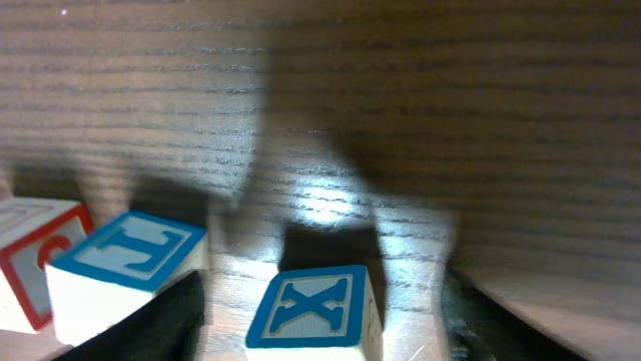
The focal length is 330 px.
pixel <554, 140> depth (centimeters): 7.5
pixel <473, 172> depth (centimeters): 8.1
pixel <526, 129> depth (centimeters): 7.5
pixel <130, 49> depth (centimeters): 8.5
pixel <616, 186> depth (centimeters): 7.6
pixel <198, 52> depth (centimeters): 8.2
